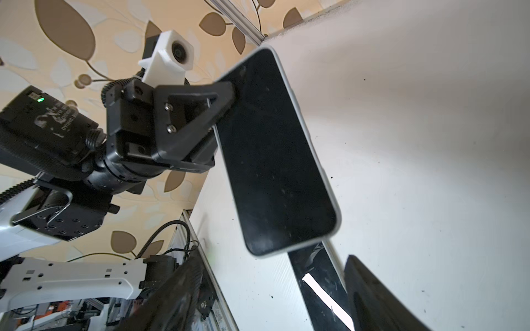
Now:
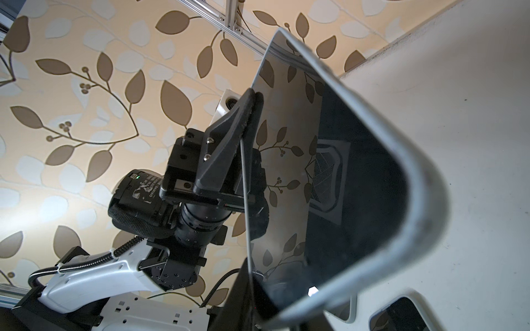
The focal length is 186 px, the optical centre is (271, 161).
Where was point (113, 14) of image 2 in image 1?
out of view
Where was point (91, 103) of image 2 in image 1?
out of view
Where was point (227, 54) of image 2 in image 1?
out of view
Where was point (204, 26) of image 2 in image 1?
out of view
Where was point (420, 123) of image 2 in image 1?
[335, 93]
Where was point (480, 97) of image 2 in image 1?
[373, 79]
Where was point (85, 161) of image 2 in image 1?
out of view
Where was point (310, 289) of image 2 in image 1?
moved
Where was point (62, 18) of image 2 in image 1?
out of view
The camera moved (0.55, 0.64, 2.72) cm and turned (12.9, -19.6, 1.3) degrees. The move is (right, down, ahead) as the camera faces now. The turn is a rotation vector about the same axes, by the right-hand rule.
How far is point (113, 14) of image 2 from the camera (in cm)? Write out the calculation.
In image 1: out of view, so can't triangulate
Depth ≈ 60.9 cm
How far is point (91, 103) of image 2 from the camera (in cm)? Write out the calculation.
In image 1: out of view, so can't triangulate
Depth ≈ 59.9 cm
